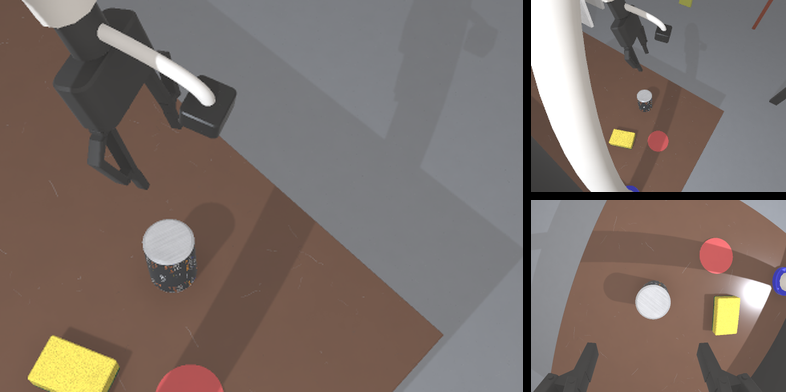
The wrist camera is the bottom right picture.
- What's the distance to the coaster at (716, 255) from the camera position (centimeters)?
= 43.2
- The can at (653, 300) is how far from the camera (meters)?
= 0.346
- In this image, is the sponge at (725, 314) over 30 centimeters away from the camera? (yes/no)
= yes
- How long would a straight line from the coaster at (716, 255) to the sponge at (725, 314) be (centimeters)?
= 16.0
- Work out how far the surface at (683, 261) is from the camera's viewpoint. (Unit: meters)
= 0.440
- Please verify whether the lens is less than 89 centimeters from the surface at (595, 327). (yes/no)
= yes
